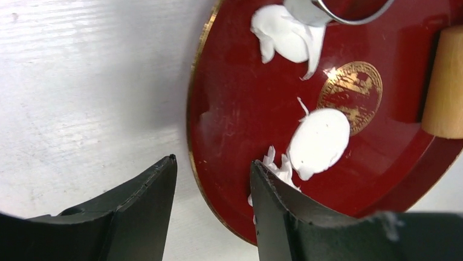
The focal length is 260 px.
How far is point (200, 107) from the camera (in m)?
0.185
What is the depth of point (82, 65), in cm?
16.0
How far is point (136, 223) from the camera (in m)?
0.084
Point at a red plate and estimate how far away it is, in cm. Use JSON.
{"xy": [244, 112], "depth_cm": 20.2}
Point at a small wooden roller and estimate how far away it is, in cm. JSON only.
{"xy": [451, 111], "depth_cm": 23.4}
